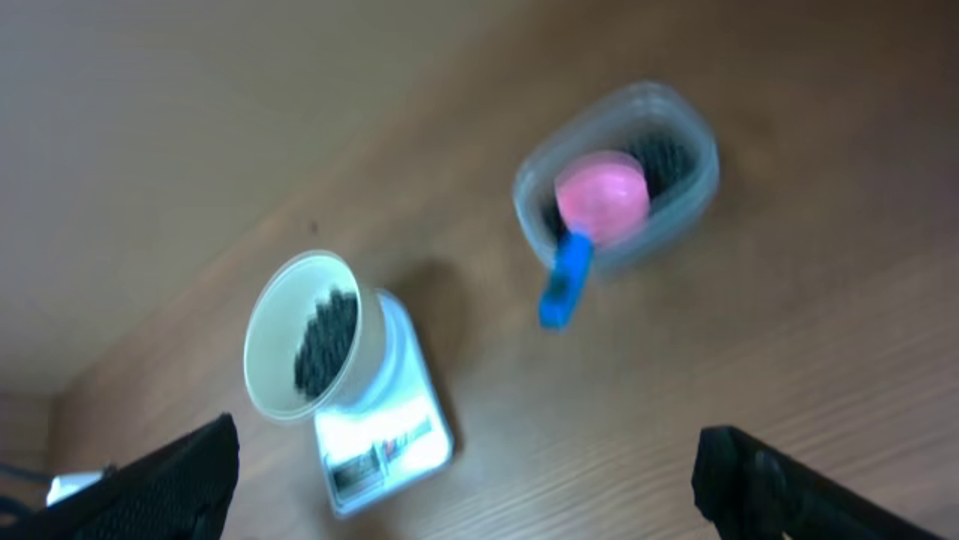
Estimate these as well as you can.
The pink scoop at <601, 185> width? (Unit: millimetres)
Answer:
74 mm
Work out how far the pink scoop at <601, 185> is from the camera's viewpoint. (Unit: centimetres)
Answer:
43 cm
